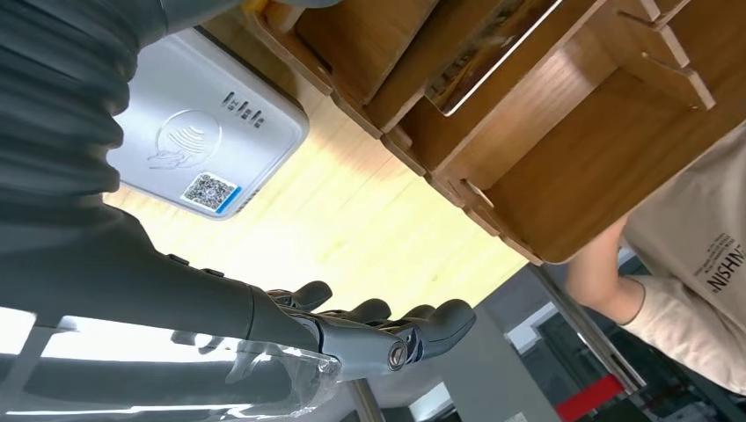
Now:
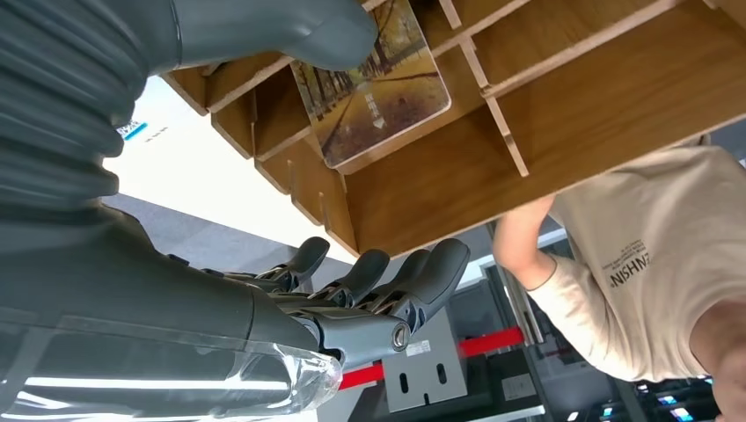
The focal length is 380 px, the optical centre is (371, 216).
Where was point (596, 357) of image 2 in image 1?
[737, 378]
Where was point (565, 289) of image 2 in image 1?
[665, 309]
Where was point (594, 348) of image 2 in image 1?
[731, 369]
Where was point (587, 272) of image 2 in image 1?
[678, 283]
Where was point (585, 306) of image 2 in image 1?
[697, 322]
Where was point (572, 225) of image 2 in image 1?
[641, 239]
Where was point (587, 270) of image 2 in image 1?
[677, 281]
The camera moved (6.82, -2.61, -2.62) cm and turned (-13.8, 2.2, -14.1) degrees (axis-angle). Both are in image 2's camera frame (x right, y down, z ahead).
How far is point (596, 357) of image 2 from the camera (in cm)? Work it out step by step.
Same point in image 1: (737, 378)
Lens distortion: small
With the camera's turn undone = (737, 378) rotated by (13.8, -2.2, 14.1) degrees = (646, 346)
Shift in x = 646 − 596 = 50 px
Pixels from centre = 646 − 371 = 275 px
Depth = (focal length × move right − pixels from centre × move ahead) / shift = (380 × 6.82 − 275 × (-2.62)) / 50 = (2591.6 − (-720.5)) / 50 = 3312.1 / 50 = 66.2 cm
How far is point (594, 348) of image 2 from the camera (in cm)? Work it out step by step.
Same point in image 1: (731, 369)
Lens distortion: small
With the camera's turn undone = (731, 369) rotated by (13.8, -2.2, 14.1) degrees = (644, 338)
Shift in x = 644 − 594 = 50 px
Pixels from centre = 644 − 371 = 273 px
Depth = (focal length × move right − pixels from centre × move ahead) / shift = (380 × 6.82 − 273 × (-2.62)) / 50 = (2591.6 − (-715.26)) / 50 = 3306.86 / 50 = 66.1 cm
